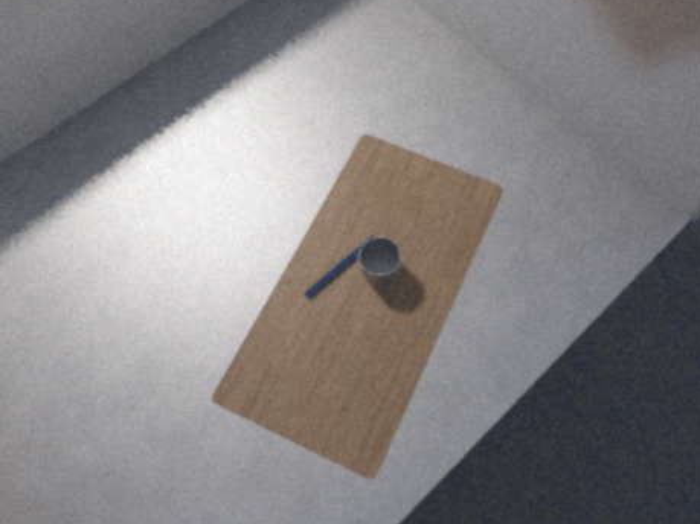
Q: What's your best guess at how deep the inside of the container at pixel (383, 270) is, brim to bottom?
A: about 6.3 cm
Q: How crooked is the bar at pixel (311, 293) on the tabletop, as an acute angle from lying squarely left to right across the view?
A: about 42°
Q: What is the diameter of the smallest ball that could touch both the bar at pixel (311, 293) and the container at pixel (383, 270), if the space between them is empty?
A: about 1.2 cm
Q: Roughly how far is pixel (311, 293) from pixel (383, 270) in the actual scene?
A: about 15.2 cm
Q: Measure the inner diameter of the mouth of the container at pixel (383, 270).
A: about 8.0 cm
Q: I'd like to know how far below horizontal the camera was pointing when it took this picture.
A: about 66°
